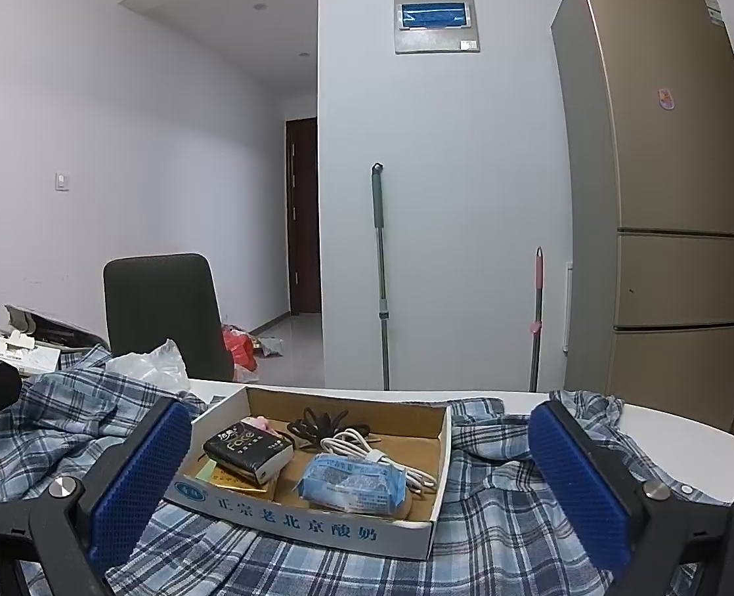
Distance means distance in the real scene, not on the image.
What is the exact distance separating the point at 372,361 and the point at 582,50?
1330mm

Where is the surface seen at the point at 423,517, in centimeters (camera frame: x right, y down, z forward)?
(4.6, 17.6, 28.7)

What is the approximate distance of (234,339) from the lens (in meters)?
2.493

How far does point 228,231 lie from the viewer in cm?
318.6

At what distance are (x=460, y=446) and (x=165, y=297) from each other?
999 mm

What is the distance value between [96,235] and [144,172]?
56.3 cm

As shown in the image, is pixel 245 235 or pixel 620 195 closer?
pixel 620 195

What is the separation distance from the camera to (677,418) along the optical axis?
0.388m

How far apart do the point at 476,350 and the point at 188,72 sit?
8.784 feet

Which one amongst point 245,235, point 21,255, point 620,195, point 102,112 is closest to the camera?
point 620,195

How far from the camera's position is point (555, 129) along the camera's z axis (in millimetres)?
1279

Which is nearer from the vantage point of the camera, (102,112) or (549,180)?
(549,180)

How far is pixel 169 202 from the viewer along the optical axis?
2384 millimetres

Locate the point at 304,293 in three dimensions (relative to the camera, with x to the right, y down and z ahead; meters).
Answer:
(-0.689, -0.046, 4.410)

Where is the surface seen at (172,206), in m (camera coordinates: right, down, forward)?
(-1.295, -0.606, 2.428)

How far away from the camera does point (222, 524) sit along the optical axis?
10.61 inches

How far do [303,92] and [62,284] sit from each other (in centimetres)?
338.7

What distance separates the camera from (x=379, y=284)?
1.506m

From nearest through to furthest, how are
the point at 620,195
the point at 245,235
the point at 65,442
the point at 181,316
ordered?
the point at 65,442 < the point at 620,195 < the point at 181,316 < the point at 245,235

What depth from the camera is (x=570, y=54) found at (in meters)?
1.026

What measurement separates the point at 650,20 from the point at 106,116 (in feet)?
8.073

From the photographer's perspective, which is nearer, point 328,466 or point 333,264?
point 328,466

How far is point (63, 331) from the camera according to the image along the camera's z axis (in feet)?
1.847
